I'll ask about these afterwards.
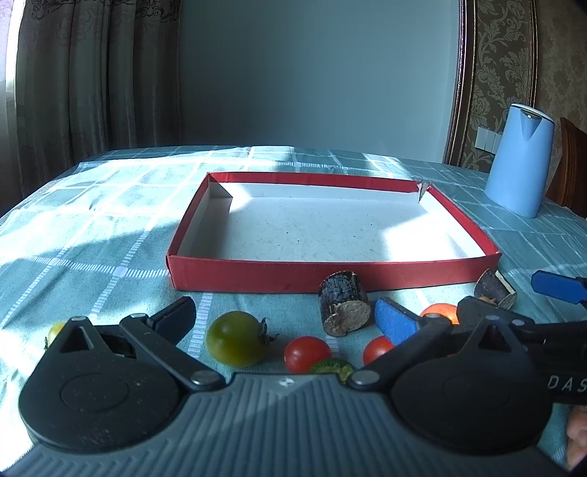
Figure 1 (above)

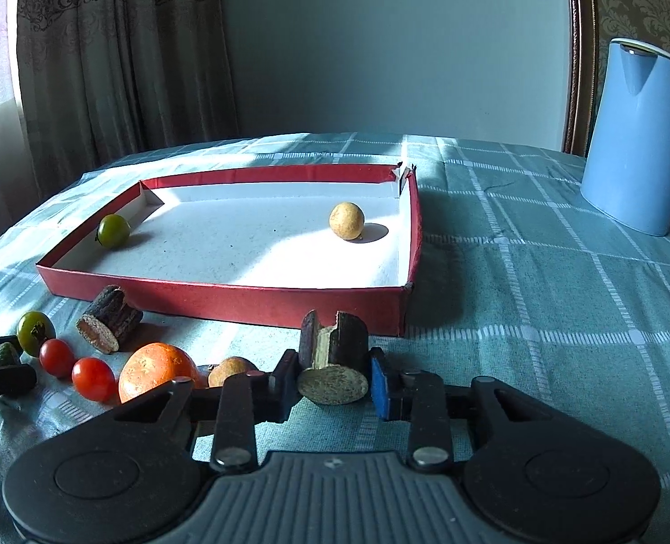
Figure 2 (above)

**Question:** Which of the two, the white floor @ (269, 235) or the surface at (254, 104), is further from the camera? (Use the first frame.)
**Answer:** the surface at (254, 104)

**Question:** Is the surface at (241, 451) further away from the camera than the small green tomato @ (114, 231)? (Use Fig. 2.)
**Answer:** no

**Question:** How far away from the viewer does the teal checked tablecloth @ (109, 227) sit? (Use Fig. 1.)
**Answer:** about 275 mm

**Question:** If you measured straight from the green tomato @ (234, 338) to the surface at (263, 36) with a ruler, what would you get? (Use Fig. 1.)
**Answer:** about 1221 mm

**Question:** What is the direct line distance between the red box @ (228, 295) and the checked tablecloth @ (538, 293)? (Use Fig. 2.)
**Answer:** about 205 mm

